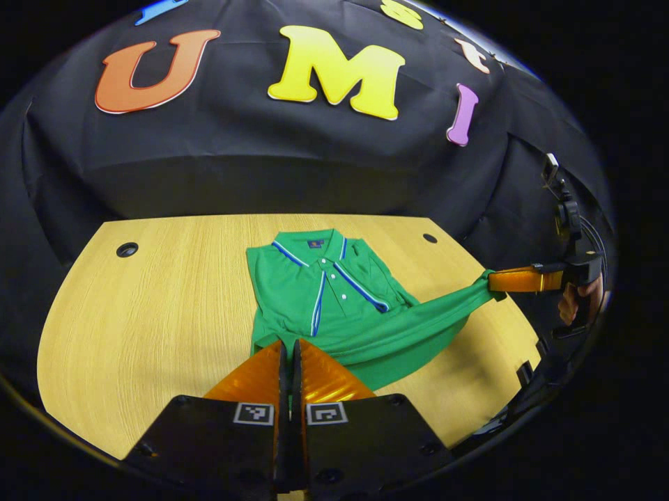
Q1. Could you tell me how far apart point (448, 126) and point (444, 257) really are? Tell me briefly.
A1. Taking depth into account, point (448, 126) and point (444, 257) are 45.9 centimetres apart.

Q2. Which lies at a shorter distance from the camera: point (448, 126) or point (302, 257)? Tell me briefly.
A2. Between point (448, 126) and point (302, 257), the one closer to the camera is point (302, 257).

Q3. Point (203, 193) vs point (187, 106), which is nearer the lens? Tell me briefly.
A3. Comparing point (203, 193) with point (187, 106), the nearer to the camera is point (187, 106).

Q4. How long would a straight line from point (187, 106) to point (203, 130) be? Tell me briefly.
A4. The actual distance between point (187, 106) and point (203, 130) is close to 7.9 centimetres.

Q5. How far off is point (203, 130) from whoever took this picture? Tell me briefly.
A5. Point (203, 130) sits 34.3 centimetres from the camera.

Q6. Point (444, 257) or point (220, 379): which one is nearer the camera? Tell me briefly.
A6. Of point (444, 257) and point (220, 379), nearest the camera position is point (220, 379).

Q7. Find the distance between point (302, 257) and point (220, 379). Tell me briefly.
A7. Taking depth into account, point (302, 257) and point (220, 379) are 29.3 centimetres apart.

